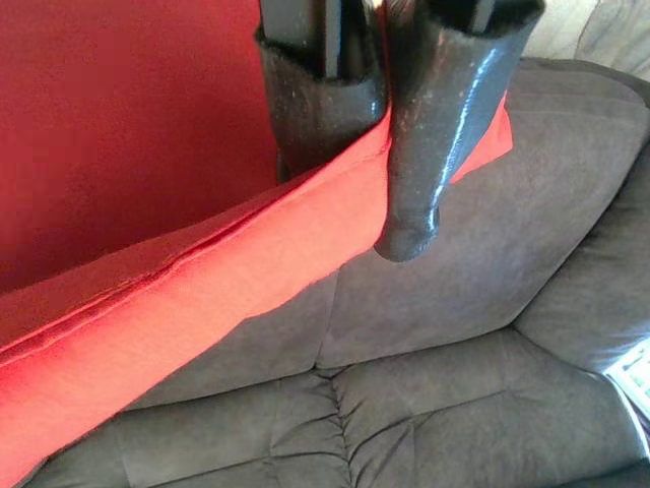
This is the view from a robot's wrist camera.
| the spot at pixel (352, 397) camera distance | 81.6cm |
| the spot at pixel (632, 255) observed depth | 67.4cm |
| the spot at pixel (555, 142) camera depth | 56.5cm |
